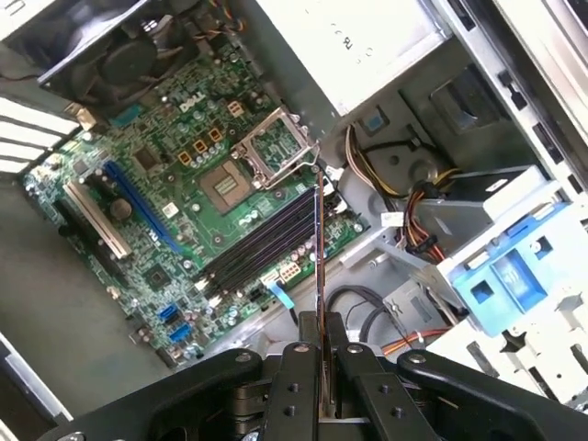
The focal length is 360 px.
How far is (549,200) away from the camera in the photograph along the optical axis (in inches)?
8.53

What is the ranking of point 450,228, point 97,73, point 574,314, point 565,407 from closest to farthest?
1. point 565,407
2. point 574,314
3. point 97,73
4. point 450,228

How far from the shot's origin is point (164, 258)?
0.359 meters

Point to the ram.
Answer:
(318, 249)

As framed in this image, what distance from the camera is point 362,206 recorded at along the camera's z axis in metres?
0.370

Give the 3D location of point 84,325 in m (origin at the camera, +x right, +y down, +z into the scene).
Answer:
(-0.180, 0.086, 0.307)

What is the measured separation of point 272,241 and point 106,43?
0.679 feet

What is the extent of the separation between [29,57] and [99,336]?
0.730 ft

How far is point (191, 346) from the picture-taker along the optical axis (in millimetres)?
365

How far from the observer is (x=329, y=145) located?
0.364m

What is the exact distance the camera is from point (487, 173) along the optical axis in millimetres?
265

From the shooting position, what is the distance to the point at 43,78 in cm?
20.8

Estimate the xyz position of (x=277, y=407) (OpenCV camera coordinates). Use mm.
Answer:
(-4, 41, 81)

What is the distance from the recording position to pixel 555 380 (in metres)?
0.226

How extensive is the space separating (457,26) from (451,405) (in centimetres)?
19.7

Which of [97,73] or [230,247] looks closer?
[97,73]

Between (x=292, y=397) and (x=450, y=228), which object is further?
(x=450, y=228)

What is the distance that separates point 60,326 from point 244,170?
8.01 inches
